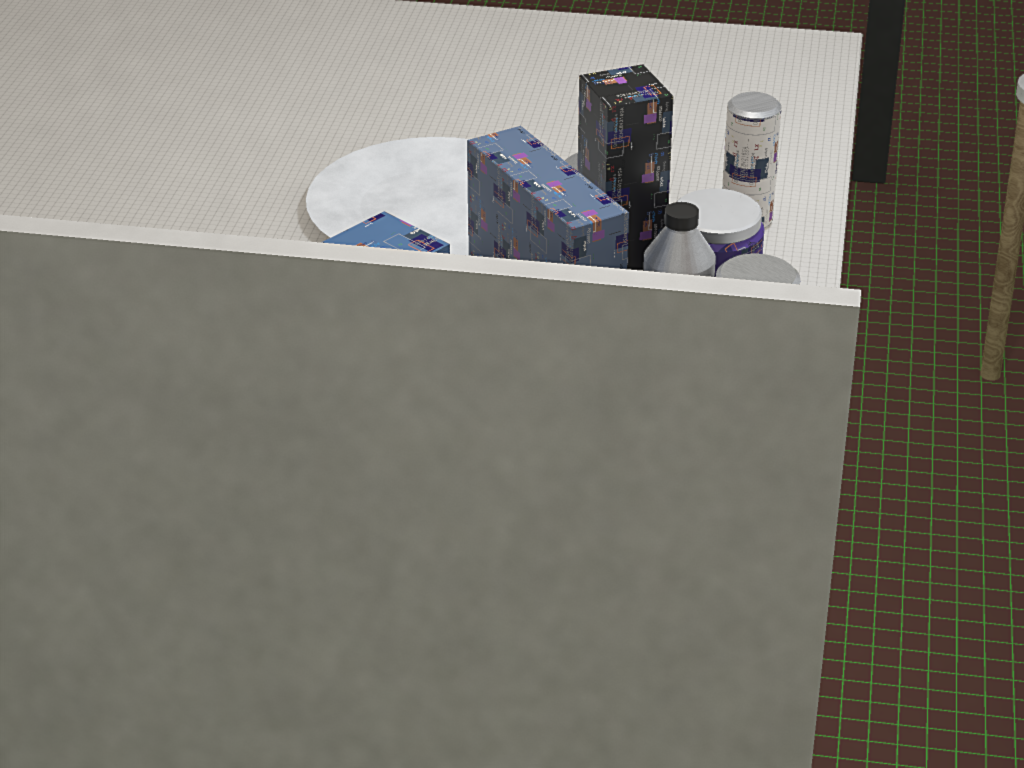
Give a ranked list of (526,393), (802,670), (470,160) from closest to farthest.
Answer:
(526,393), (802,670), (470,160)

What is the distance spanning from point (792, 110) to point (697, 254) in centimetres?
54.7

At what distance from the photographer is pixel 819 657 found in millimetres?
1482

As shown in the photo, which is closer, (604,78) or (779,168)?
(604,78)

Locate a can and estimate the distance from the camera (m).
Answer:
(753, 148), 2.109 m

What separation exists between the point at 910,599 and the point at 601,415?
53.29 inches

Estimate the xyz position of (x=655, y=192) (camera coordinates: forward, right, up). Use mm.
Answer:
(2015, 134, 179)

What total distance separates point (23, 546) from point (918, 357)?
1.819 metres

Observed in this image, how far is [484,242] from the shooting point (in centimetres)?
203.1

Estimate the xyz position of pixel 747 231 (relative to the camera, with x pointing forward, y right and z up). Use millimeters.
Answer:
(1974, 216, 140)

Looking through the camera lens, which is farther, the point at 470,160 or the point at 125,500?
the point at 470,160

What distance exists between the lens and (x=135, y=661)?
1596mm

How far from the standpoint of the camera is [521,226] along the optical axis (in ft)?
6.404

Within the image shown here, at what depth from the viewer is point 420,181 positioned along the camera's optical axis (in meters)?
2.246

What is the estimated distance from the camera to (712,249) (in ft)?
6.472

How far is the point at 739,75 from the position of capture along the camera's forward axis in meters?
2.458

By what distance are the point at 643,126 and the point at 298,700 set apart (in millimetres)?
665

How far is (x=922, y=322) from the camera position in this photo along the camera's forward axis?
125.15 inches
